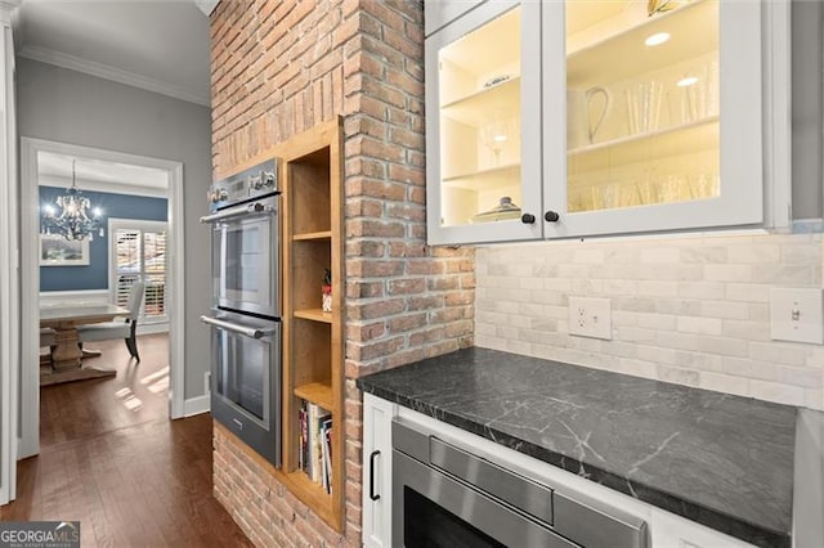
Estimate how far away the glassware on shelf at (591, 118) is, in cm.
111.2
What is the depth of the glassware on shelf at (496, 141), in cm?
139.1
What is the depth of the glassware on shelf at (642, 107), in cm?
104.6
